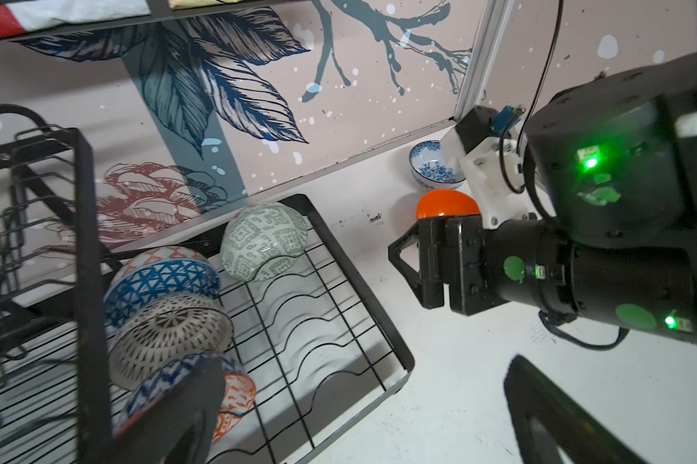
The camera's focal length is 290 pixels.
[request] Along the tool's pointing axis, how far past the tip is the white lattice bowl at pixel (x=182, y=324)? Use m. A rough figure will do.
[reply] It's 0.15 metres.
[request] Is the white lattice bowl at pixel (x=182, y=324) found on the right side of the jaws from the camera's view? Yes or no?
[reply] no
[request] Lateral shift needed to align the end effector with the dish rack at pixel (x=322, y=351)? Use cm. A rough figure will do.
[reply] Just about 5 centimetres to the left.
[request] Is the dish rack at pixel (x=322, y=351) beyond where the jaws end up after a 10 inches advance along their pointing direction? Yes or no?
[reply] no
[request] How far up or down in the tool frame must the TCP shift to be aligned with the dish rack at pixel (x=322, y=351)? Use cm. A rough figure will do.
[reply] For the arm to point straight at the dish rack at pixel (x=322, y=351), its up/down shift in the gripper's own frame is 24 centimetres down.
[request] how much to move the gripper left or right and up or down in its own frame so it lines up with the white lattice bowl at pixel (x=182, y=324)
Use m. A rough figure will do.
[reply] The gripper should go 0.19 metres to the left and 0.15 metres down.
